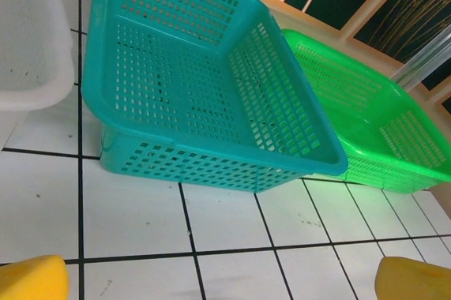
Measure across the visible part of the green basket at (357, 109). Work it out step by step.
Physical size ≈ 34.0 cm
Edge pixels: (296, 32), (416, 189)
Size in the image = √((416 - 296)² + (189 - 32)²) = 198 px
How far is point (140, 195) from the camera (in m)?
0.30
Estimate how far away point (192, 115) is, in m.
0.41
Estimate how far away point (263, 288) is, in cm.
30.6
